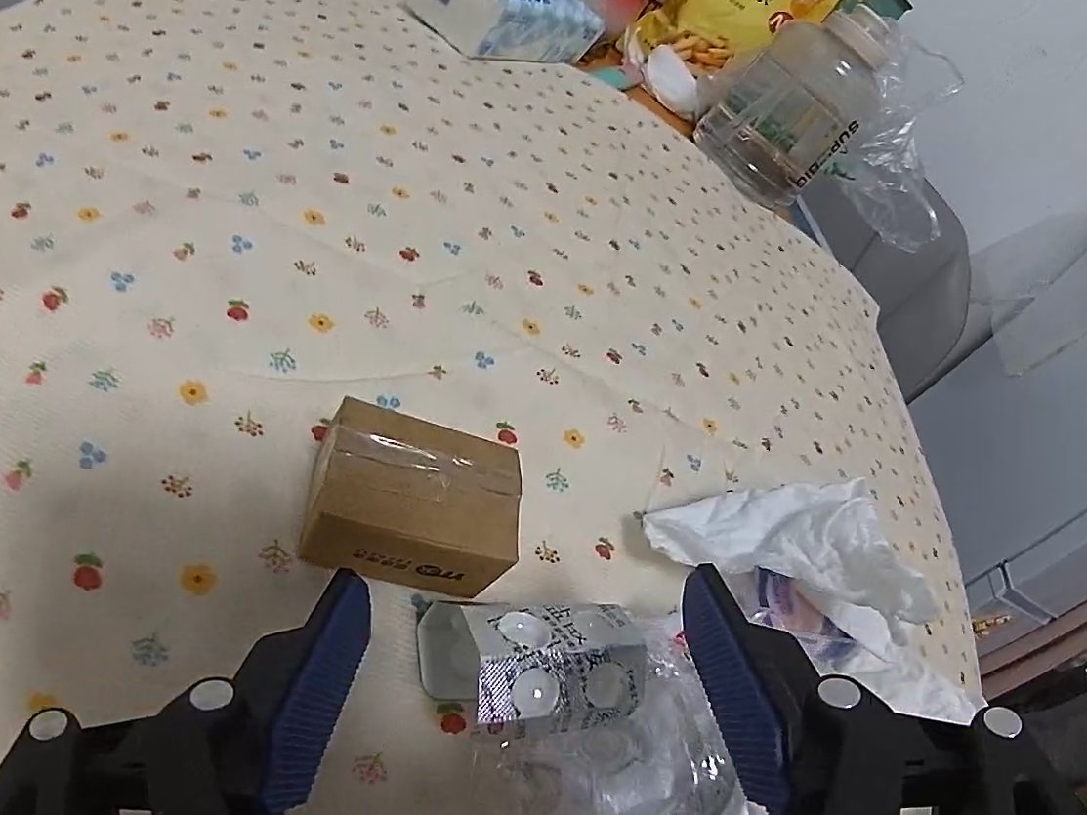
(1) The small cardboard box at column 412, row 501: how wide (metres)? Use a full sentence.
Solution: A grasp on the small cardboard box at column 412, row 501 requires a jaw opening of about 0.047m.
(2) How far does the small cardboard box at column 412, row 501 lie from the point of view of this shot (metres)? Use a full sentence.
Solution: The small cardboard box at column 412, row 501 has a depth from the camera of 0.127m.
